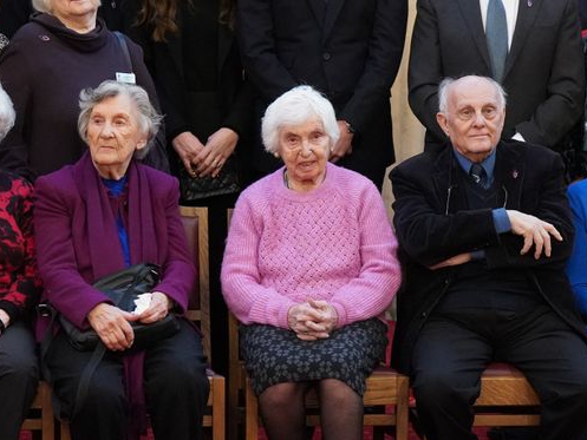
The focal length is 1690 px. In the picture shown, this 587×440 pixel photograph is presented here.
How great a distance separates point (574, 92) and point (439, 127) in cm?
43

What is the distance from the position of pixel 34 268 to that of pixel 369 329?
92 centimetres

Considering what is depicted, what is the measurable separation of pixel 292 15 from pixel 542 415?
149 cm

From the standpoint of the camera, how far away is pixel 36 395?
14.3ft

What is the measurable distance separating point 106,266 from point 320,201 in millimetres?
615

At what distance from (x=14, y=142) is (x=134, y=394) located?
88 centimetres

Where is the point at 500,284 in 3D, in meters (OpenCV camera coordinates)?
(0.57, 0.18, 4.67)

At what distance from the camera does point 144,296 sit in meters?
4.47

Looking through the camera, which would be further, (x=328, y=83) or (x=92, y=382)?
(x=328, y=83)

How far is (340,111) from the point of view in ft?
16.9

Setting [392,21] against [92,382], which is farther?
[392,21]

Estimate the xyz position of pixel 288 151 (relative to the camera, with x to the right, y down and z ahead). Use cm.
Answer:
(-1, -19, 461)

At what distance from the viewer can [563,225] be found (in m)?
4.62

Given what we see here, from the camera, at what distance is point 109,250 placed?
14.8ft

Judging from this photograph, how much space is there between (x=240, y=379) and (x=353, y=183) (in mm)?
630

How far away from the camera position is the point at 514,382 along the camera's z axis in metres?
4.52

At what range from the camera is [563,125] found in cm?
502

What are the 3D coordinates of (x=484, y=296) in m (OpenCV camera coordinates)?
(0.52, 0.21, 4.65)

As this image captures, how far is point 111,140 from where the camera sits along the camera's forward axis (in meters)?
4.51

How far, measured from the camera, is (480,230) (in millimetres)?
4550
